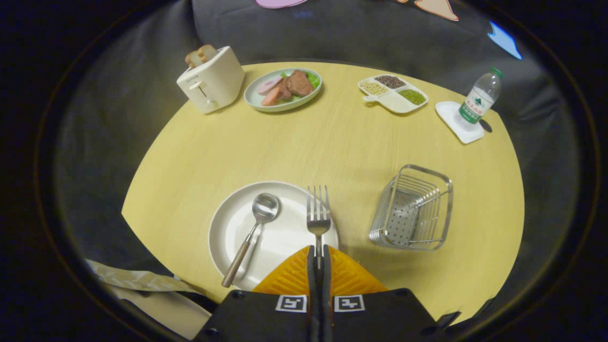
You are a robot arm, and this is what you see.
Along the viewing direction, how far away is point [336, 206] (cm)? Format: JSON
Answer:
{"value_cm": 28.2}
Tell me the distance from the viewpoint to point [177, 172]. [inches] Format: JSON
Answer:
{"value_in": 15.3}
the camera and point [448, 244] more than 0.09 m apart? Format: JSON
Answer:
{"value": true}
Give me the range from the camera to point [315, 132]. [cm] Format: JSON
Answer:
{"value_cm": 36.3}
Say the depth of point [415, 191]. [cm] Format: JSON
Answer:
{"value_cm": 26.0}
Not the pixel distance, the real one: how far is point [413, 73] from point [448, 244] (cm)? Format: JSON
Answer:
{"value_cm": 60.8}
